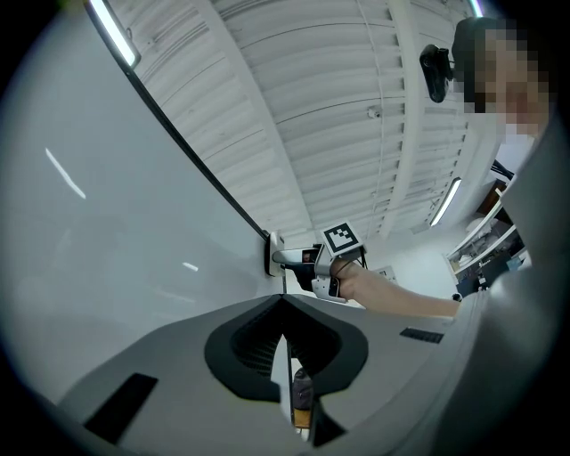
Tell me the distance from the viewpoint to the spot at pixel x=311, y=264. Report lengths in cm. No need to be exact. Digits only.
29
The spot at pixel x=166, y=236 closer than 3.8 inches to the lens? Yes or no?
no
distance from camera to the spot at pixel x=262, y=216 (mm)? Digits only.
2172
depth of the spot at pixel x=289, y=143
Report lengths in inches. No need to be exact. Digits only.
51
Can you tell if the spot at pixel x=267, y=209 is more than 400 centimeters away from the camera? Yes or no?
no
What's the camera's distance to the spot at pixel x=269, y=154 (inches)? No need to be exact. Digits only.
54
